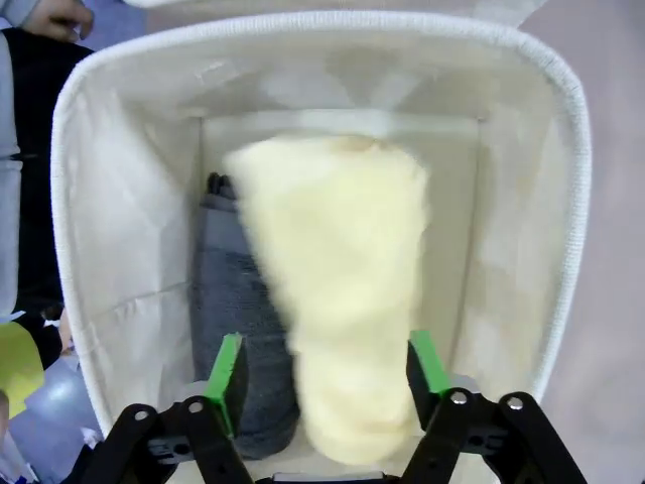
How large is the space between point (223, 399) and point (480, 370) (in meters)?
0.17

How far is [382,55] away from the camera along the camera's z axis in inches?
5.26

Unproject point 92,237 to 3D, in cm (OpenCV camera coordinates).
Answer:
(-12.0, -0.5, 16.5)

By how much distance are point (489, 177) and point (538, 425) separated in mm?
169

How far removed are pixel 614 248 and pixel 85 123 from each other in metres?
0.36

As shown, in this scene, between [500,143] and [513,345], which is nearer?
[513,345]

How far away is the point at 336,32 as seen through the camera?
0.11m

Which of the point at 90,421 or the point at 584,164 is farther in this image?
the point at 90,421

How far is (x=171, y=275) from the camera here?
9.00 inches

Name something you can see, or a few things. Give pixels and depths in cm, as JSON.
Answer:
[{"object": "yellow towel", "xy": [338, 292], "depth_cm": 18.4}]

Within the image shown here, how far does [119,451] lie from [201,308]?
0.450 ft

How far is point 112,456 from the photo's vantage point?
7.3 cm

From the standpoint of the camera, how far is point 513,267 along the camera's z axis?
167 mm

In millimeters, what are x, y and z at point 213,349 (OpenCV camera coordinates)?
(-67, 62, 211)

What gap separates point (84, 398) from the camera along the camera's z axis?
4.623 feet

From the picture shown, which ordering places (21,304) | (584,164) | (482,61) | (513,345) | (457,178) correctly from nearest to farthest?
(584,164) → (482,61) → (513,345) → (457,178) → (21,304)

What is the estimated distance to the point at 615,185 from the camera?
0.21 meters

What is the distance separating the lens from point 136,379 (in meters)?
0.20
